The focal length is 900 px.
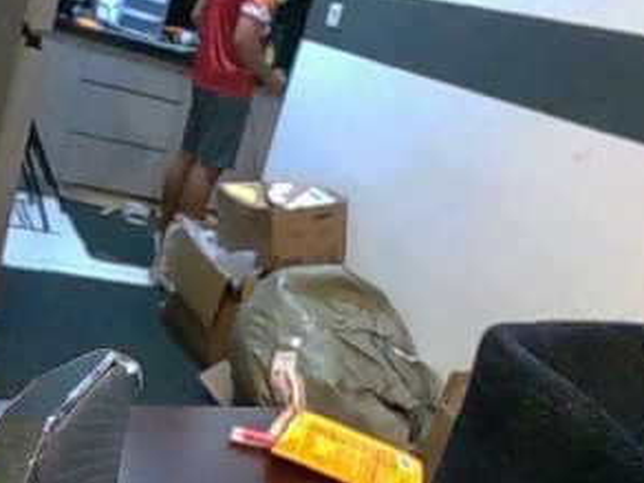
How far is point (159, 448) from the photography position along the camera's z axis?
0.704 meters

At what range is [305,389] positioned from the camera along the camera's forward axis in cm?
178.9

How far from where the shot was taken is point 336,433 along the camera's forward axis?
2.590 feet

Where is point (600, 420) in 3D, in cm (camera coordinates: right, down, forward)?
(3.5, 2.2, 11.0)

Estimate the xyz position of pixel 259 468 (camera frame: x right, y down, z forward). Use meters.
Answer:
(-0.052, 0.185, 0.724)

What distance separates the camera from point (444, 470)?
14.0cm

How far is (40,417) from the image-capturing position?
0.283 ft

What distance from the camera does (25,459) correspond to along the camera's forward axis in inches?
3.15

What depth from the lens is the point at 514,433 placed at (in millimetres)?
118

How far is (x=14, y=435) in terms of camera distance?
0.084 m

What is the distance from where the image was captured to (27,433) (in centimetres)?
8.4
